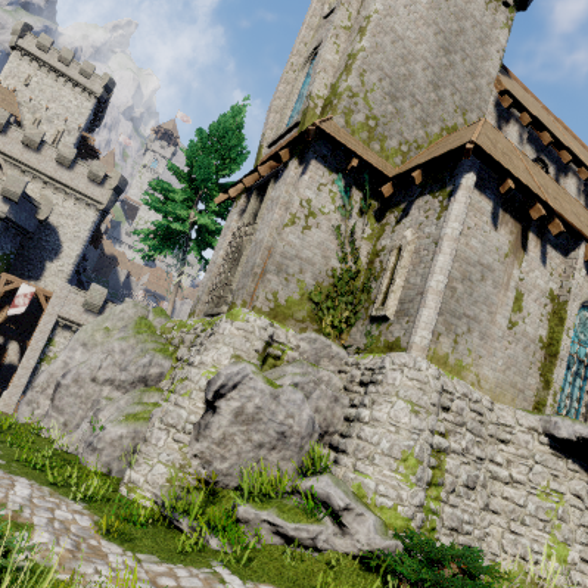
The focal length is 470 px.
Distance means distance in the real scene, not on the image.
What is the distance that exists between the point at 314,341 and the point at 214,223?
38.2 feet

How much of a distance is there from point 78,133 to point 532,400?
5823 cm

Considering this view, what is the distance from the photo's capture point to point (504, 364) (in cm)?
1322

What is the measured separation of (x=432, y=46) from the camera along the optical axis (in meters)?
17.3

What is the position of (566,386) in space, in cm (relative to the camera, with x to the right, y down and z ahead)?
(820, 287, 1468)

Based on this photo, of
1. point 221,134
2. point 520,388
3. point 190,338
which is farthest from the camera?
point 221,134

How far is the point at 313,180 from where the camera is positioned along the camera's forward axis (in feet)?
46.7

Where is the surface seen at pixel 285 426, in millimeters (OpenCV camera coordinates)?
(-211, 2832, 9829)

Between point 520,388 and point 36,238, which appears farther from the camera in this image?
point 36,238

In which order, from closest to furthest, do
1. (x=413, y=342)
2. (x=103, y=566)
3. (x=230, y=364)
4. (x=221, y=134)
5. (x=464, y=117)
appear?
(x=103, y=566), (x=230, y=364), (x=413, y=342), (x=464, y=117), (x=221, y=134)

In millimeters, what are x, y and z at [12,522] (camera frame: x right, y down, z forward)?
(-3908, 3174, 6121)

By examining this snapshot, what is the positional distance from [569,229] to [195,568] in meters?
13.8

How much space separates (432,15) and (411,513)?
1650cm

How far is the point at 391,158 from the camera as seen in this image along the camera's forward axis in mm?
15899

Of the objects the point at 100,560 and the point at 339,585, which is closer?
the point at 100,560

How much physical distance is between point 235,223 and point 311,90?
204 inches

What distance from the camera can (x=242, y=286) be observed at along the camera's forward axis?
543 inches

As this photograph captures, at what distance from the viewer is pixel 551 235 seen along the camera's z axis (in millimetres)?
14790

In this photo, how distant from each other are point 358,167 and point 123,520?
11841 mm

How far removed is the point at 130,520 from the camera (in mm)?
8034

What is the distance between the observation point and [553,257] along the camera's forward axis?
1474 cm

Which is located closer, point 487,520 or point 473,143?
point 487,520

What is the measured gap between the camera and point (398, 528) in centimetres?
889
